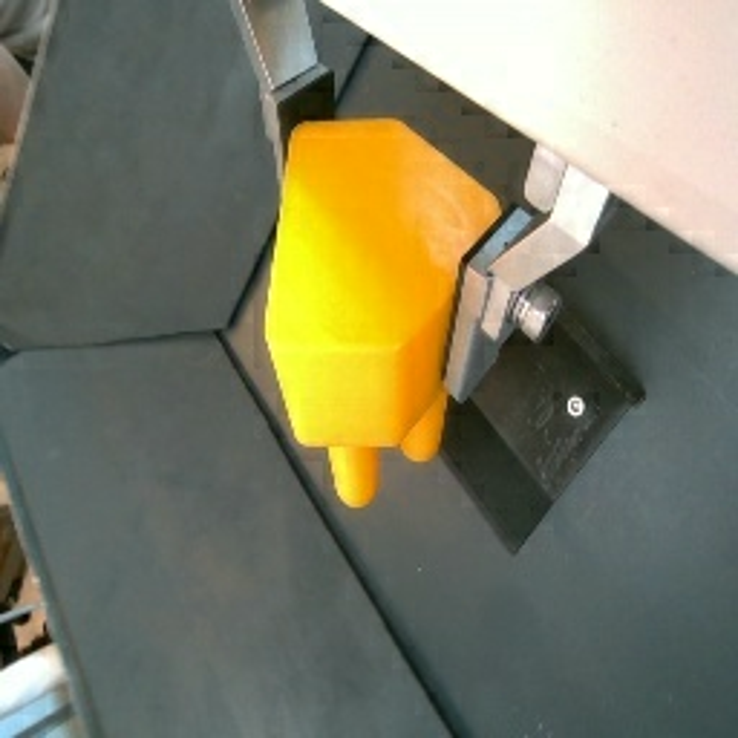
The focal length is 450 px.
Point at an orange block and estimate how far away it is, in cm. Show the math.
Pixel: (376, 229)
Endpoints: (268, 294), (447, 327)
Size in pixels = √((447 - 268)² + (327 - 294)²) = 182 px
Physical size ≈ 4.3 cm
Depth = focal length · physical size / size in pixels = 450 · 4.3 / 182 = 10.6 cm
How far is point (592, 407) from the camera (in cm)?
28.1
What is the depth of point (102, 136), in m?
0.38
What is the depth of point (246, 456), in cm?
40.9
